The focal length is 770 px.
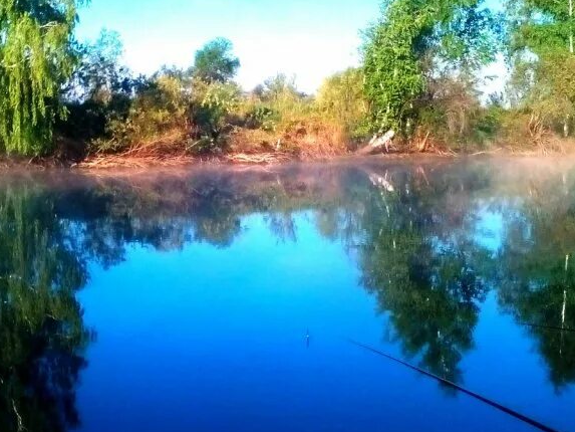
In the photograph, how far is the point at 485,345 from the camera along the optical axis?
6507 mm

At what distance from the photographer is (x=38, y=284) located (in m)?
8.78

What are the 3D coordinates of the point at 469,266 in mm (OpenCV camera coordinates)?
(2250, 626, 9829)

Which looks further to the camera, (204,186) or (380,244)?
(204,186)

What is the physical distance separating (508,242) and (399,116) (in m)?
24.2

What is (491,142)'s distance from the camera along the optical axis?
37714 millimetres

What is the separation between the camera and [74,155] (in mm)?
29542

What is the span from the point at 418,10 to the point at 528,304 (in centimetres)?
3005

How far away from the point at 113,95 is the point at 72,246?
19896 mm

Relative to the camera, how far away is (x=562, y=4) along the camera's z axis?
3931 cm

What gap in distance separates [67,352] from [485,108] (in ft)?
111

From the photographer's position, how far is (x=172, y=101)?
30.5 m

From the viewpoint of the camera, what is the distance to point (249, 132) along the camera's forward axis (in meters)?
32.6

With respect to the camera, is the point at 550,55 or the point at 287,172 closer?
the point at 287,172

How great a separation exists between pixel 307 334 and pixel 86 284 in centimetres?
330

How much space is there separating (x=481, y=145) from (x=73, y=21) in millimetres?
20466

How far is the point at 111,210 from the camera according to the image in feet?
53.1

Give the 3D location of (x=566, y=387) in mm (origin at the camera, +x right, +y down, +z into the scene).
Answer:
(1903, 1170, 5482)

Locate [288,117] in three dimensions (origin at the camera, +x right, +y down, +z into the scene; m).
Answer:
(0.03, -4.32, 33.66)

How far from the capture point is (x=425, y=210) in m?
15.8

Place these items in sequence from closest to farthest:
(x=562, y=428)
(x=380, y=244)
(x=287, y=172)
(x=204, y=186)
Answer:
(x=562, y=428) → (x=380, y=244) → (x=204, y=186) → (x=287, y=172)

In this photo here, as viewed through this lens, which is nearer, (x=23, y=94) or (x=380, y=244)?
(x=380, y=244)

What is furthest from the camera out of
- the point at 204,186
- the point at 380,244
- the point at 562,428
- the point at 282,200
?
the point at 204,186
